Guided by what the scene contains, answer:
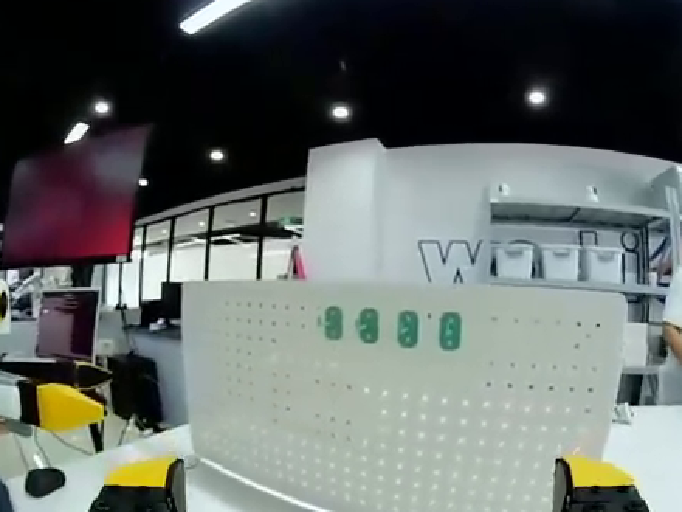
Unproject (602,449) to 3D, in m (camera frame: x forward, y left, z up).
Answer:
(0.248, -0.315, -0.219)

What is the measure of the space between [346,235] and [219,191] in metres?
2.774

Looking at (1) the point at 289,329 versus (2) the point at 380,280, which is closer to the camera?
(1) the point at 289,329

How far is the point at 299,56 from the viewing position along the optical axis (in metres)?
2.480

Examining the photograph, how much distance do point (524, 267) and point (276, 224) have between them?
3088 millimetres

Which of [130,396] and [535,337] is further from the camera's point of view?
[130,396]

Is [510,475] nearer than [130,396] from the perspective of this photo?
Yes

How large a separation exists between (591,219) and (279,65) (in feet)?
9.624

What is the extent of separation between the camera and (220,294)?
0.538 metres

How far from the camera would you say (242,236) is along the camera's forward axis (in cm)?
447.7

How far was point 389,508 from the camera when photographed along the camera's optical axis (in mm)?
360

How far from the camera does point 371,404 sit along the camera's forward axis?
0.394 meters

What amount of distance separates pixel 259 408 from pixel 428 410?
10.86 inches

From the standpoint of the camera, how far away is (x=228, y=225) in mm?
4642

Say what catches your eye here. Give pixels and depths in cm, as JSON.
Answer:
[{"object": "mounting plate", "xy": [403, 408], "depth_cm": 37.4}]

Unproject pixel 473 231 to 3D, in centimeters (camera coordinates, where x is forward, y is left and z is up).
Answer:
(266.8, -113.0, 23.4)

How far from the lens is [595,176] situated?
2226 millimetres

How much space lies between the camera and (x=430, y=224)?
2846 millimetres
